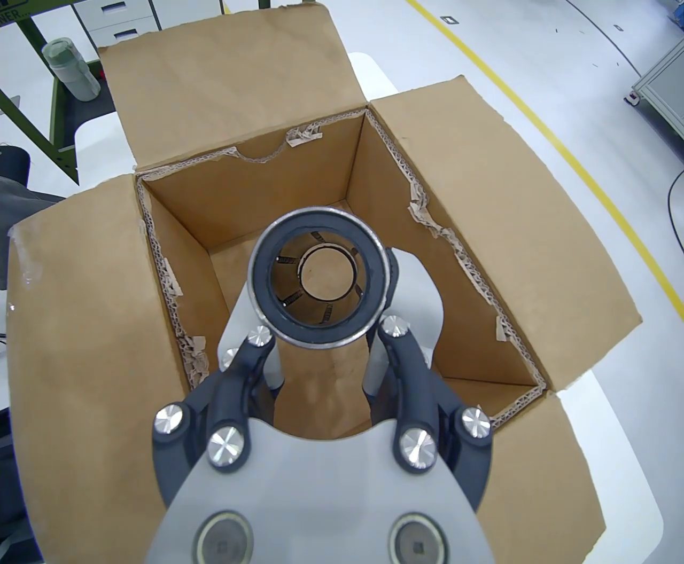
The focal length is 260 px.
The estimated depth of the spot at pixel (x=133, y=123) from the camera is 21 centimetres.
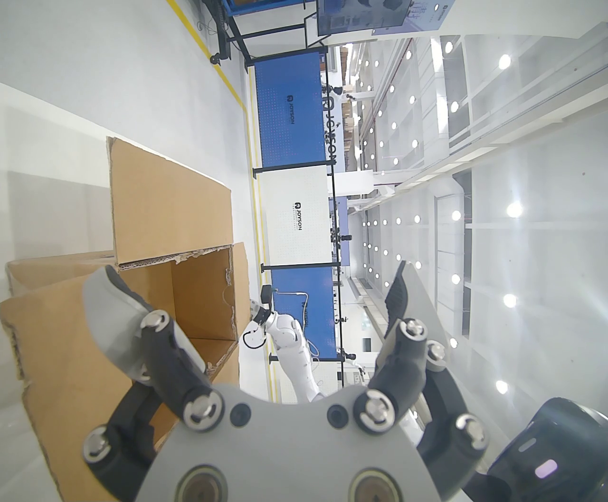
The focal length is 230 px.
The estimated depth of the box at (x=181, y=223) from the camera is 29 centimetres.
